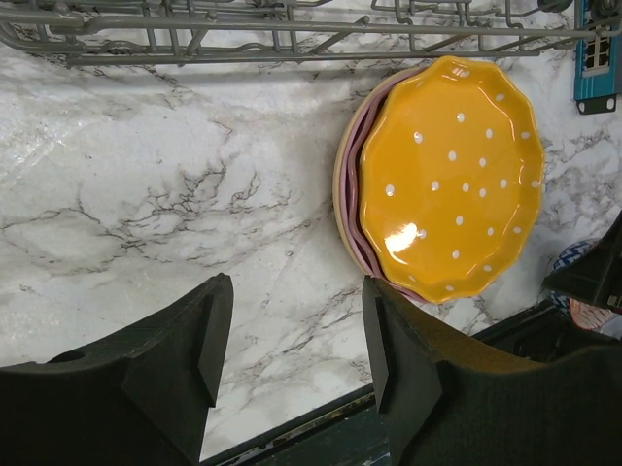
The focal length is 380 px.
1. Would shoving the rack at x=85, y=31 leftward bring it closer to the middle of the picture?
No.
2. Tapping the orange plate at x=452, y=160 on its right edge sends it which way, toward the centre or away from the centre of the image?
Toward the centre.
